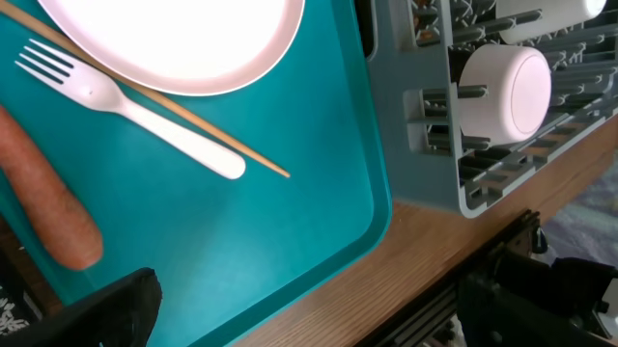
Q1. Along the approach axis only, how far from the fingertips to the carrot seen at <65, 227>? Use millimetres. No need to be exact.
A1. 91 mm or so.

Q2. To line the hand up with the chopstick seen at <172, 106>, how far left or right, and how far up or down? Use millimetres. No need to be exact.
A2. That's 103 mm to the left and 15 mm up.

Q3. To center the gripper on the teal tray seen at <245, 240>, go left or right?
A3. left

Q4. Along the approach axis, how far is the chopstick seen at <172, 106> ahead of the jaws? Use millimetres. No need to be exact.
A4. 163 mm in the pointing direction.

Q5. Should the hand be moved left or right to match up with the carrot seen at <65, 227>?
A5. The answer is left.

Q6. how far do I still have to push forward to be even with the teal tray seen at <245, 240>
Use millimetres. No need to be exact.
A6. It's 163 mm.

